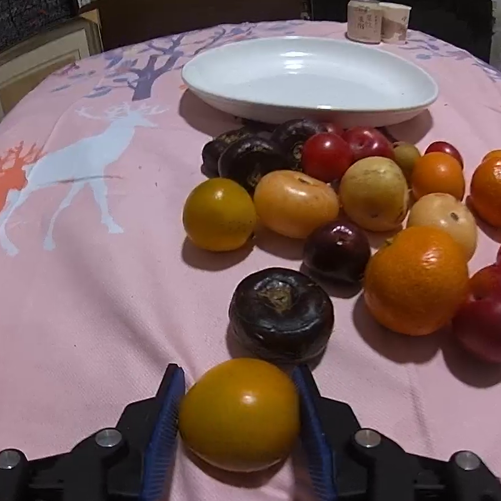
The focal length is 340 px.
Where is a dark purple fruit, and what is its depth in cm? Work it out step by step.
Position in the image: (280, 311)
Endpoints: (231, 300), (331, 330)
Apparent size = sqrt((331 - 231)^2 + (330 - 300)^2) = 104 px
Actual size ≈ 4.1 cm
Depth = focal length * actual size / apparent size = 340 * 4.1 / 104 = 13.4 cm
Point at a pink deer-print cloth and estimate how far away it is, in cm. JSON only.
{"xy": [48, 296], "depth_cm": 16.8}
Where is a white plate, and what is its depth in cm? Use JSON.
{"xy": [274, 80], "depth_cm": 32.0}
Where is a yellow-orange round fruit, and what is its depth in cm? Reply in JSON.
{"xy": [240, 416], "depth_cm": 9.4}
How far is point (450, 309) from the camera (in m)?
0.112
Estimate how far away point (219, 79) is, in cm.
31.7
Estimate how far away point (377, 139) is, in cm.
18.2
